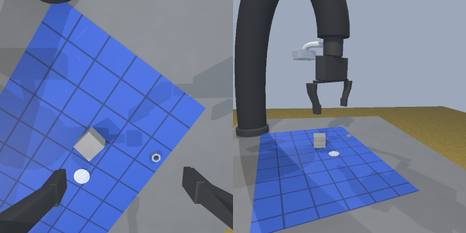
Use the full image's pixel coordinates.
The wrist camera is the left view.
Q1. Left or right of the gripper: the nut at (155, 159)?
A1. right

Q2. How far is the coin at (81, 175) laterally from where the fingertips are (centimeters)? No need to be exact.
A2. left by 6

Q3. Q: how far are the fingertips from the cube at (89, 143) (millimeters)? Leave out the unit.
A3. 75

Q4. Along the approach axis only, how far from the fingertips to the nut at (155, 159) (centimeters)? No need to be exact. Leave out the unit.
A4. 9

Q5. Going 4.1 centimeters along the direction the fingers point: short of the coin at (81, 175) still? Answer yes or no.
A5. yes

